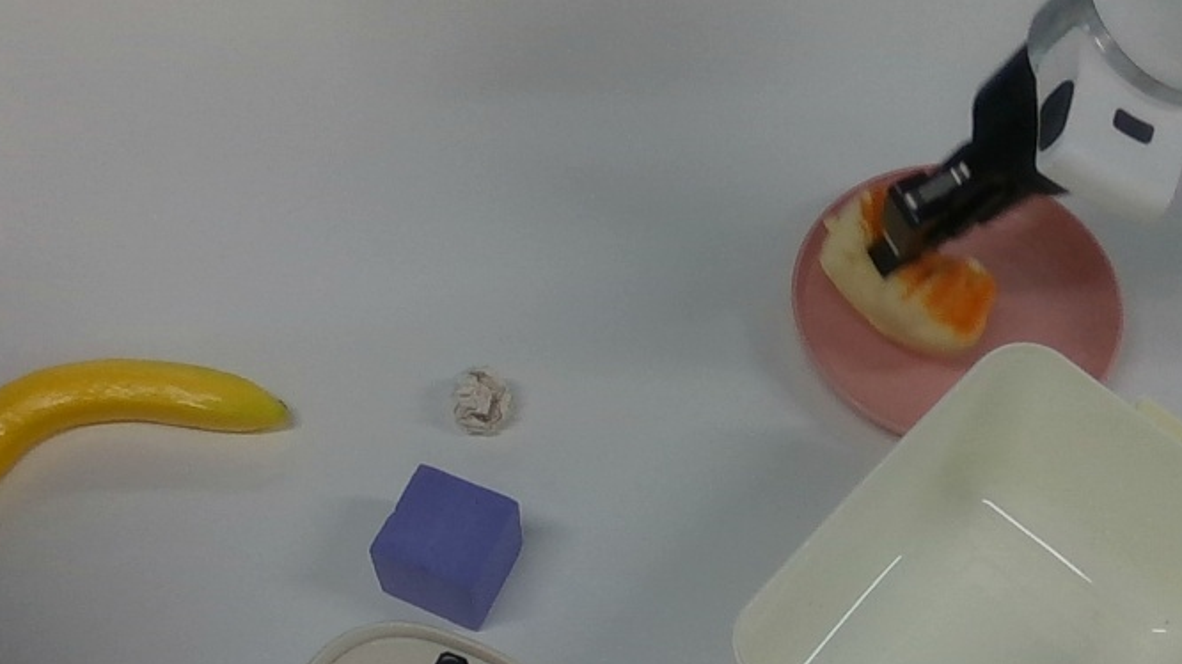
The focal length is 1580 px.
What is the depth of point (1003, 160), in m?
0.802
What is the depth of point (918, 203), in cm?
82.7
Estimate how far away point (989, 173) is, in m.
0.817
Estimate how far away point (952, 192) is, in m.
0.830
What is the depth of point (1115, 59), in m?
0.723
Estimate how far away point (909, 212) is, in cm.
82.9
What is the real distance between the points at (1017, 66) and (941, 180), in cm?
7.1
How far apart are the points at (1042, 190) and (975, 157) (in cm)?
3.9
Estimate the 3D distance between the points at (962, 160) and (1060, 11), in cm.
9.9
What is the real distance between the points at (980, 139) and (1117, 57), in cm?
9.7
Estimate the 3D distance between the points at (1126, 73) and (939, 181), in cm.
12.5
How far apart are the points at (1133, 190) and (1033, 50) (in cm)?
8.9
